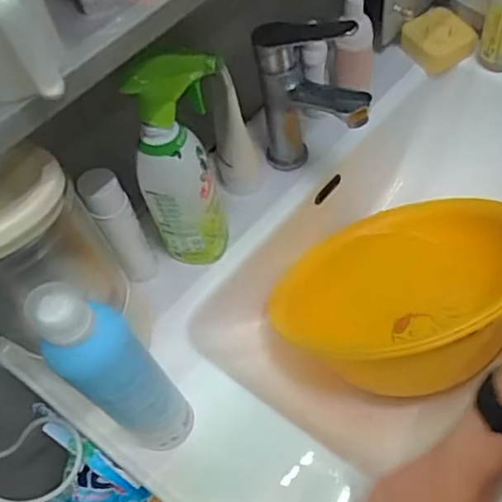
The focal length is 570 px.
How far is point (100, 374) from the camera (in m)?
0.431
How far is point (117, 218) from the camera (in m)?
0.567
